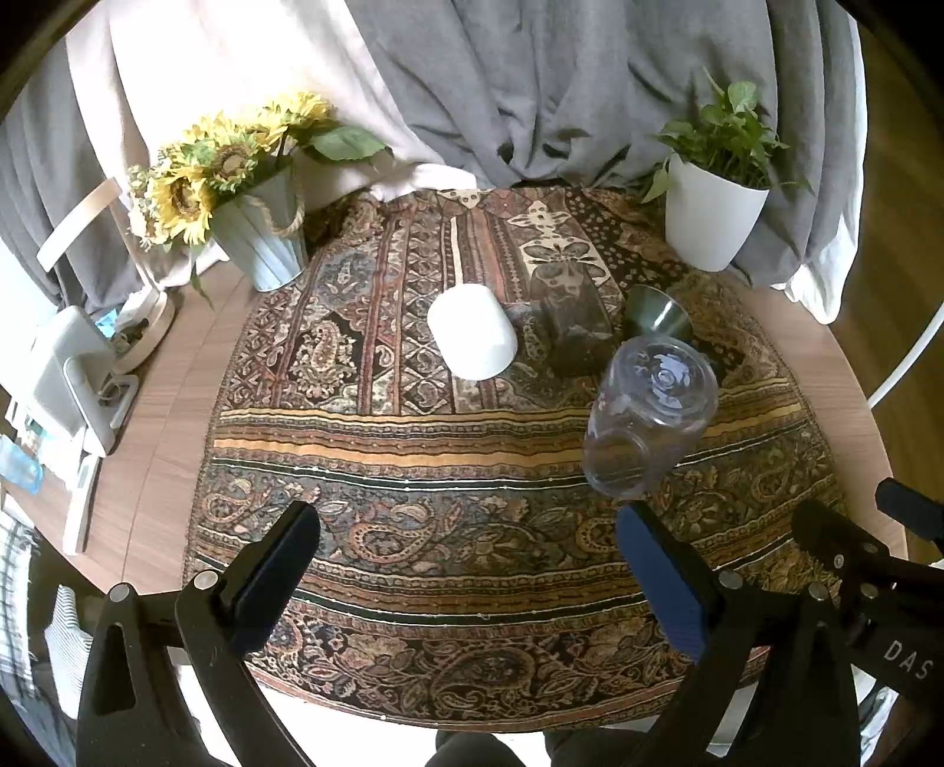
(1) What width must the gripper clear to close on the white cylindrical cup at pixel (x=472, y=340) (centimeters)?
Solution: 6.2 centimeters
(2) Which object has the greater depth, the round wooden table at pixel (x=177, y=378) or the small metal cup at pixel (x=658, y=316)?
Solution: The round wooden table
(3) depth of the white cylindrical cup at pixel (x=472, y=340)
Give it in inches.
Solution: 11.2 inches
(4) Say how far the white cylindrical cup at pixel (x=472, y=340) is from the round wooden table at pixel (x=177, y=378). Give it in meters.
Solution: 0.416 meters
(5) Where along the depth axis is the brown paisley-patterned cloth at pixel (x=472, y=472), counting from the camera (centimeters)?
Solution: 27.9 centimeters
